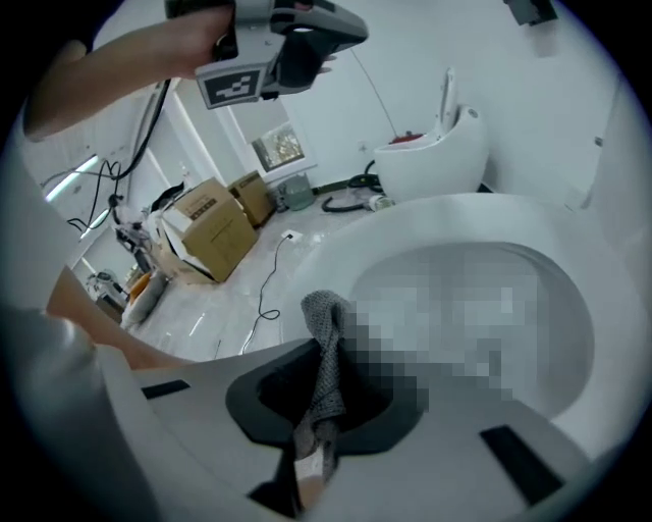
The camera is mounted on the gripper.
For the log: distance between the grey cloth @ (326, 321) and the spot at (421, 138)? Measure in inches.
Answer:
51.3 inches
distance from camera to the grey cloth @ (326, 321)? Measure in inches.
Answer:
4.0 inches
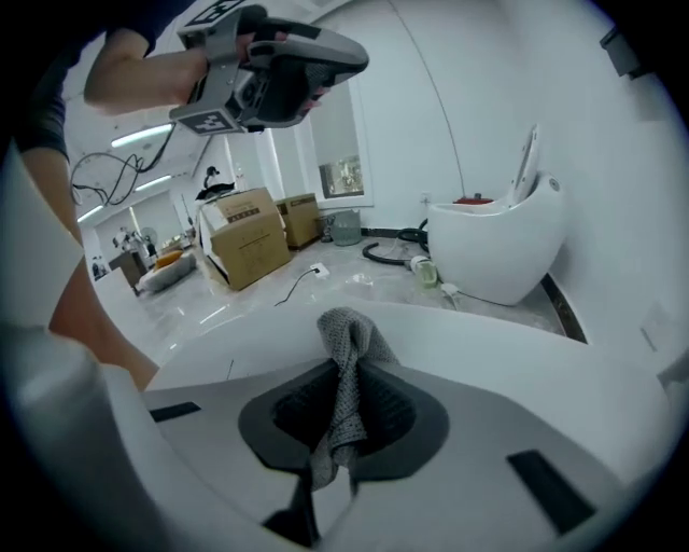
For the log: distance between the grey knitted cloth @ (345, 361) and the spot at (460, 262)? Measure in inches.
Answer:
32.0 inches
distance from camera to the grey knitted cloth @ (345, 361)? Measure in inches.
Answer:
3.8 inches
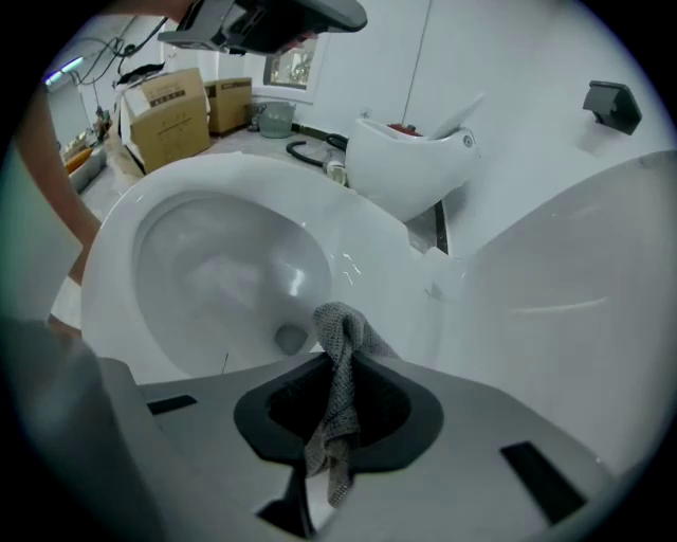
For the log: distance between the spot at (333, 214) and the spot at (366, 154)? Measure in inches.
Answer:
29.9 inches
distance from camera to the spot at (351, 200)? Measure in inches.
Answer:
7.9 inches
